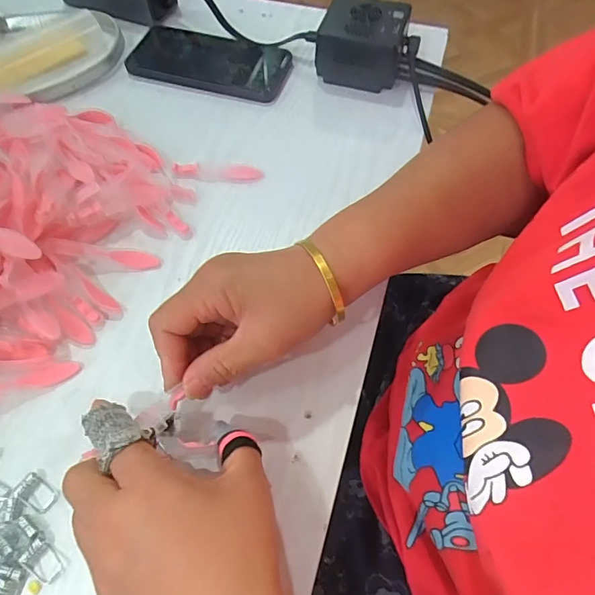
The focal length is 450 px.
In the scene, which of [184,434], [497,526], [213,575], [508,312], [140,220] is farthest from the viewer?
[140,220]

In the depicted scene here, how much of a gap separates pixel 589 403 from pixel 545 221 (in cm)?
10.7

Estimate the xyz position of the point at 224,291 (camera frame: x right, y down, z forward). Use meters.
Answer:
(-0.038, -0.003, 0.235)

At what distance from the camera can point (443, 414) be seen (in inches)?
13.29

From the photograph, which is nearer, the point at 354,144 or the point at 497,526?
the point at 497,526

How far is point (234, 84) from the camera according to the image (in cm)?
43.1

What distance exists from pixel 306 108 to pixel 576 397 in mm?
340

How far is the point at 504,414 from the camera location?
23.0 centimetres

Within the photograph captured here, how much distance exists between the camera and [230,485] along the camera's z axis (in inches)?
8.56

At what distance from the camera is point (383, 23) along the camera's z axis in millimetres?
421

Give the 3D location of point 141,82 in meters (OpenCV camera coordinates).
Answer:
(-0.154, -0.211, 0.441)

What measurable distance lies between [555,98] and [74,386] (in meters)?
0.346

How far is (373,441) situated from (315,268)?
227 mm

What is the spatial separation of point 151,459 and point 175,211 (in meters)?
0.207

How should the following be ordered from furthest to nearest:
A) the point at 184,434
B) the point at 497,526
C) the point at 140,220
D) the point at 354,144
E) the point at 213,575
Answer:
the point at 354,144 → the point at 140,220 → the point at 184,434 → the point at 497,526 → the point at 213,575

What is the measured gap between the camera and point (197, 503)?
204mm

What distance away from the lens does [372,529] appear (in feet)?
1.321

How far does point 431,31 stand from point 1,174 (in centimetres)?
45.1

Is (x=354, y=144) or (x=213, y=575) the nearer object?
(x=213, y=575)

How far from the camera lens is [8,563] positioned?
9.43 inches

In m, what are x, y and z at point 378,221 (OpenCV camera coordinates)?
(0.047, -0.044, 0.262)

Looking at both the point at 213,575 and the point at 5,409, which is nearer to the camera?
the point at 213,575

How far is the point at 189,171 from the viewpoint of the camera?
38.0 centimetres
